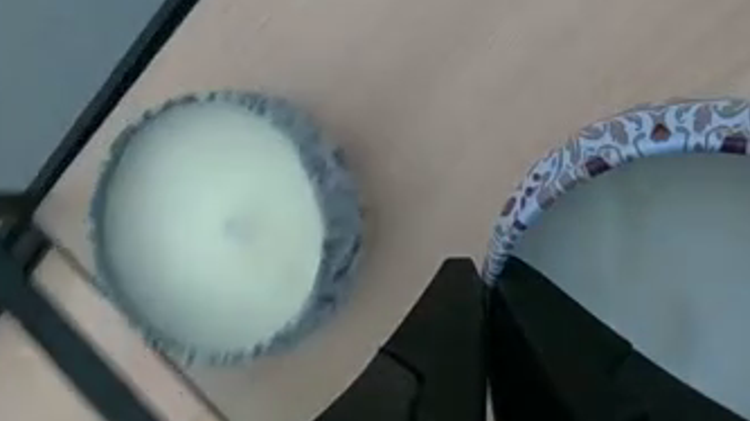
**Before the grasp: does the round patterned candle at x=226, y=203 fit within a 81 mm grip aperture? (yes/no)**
Yes.

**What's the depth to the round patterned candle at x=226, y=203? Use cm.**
Around 16 cm.

